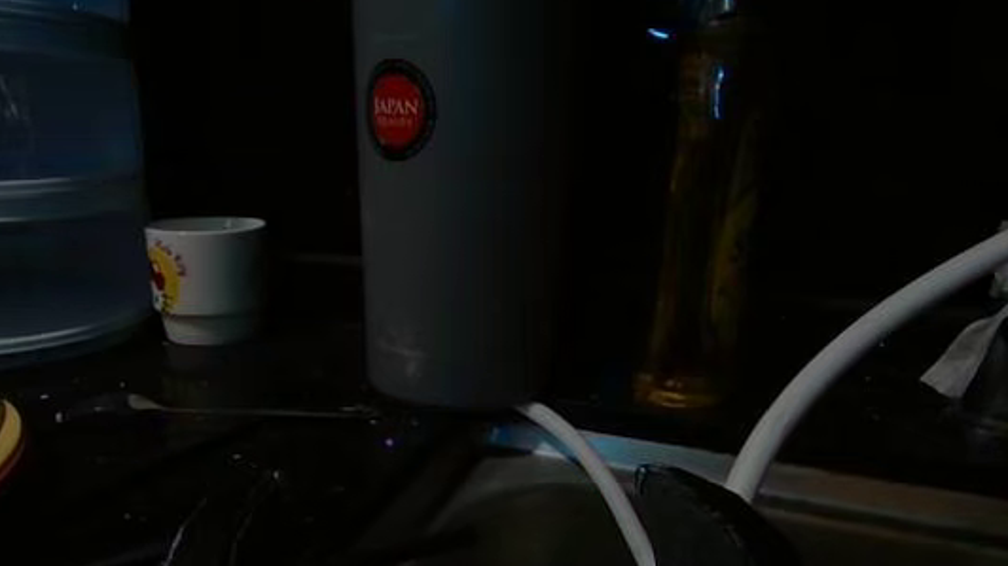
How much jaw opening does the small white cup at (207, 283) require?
7.3 cm
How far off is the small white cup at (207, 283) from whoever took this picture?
52.5 cm
